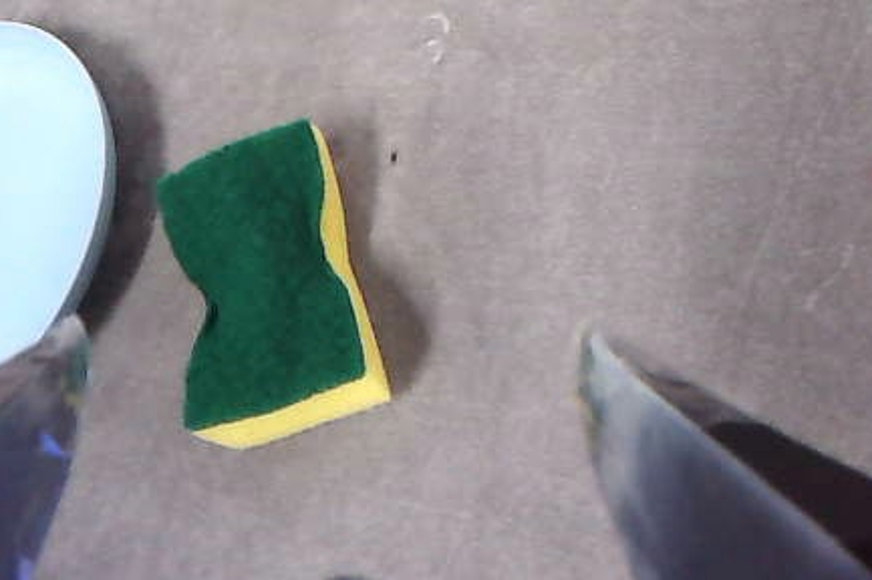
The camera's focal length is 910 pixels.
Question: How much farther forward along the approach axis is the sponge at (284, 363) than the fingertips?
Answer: roughly 5.3 in

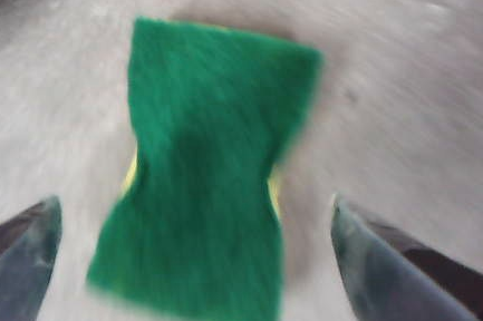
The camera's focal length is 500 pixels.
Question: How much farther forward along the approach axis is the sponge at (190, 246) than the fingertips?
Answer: roughly 1.1 in

